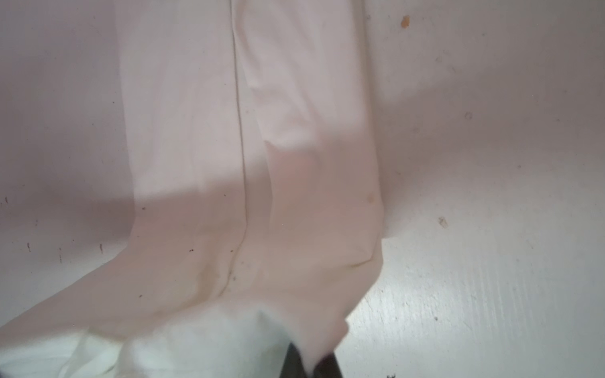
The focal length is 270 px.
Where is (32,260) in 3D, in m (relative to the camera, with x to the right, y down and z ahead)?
(-0.332, 0.083, 0.331)

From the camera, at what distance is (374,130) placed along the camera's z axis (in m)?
0.203

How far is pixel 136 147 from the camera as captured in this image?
0.890 feet

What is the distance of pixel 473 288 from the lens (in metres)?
0.188

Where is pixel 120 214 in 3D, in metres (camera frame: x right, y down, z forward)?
(-0.191, 0.025, 0.284)

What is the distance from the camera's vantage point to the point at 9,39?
32.4 cm

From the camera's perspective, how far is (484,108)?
0.182 metres

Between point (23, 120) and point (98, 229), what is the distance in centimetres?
16.0

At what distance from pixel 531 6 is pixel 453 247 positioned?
15.2 cm

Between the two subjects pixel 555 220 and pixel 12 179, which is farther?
pixel 12 179

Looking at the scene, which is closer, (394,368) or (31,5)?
(394,368)

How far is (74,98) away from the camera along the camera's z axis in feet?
0.968

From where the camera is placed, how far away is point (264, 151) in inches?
8.99

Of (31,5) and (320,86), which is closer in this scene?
(320,86)

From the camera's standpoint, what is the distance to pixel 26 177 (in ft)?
1.069

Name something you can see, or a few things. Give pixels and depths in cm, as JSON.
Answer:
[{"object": "cloth", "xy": [193, 127], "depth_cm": 24.8}]

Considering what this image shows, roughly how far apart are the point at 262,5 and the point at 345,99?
10.2 centimetres

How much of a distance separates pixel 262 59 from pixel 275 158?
7.7 cm
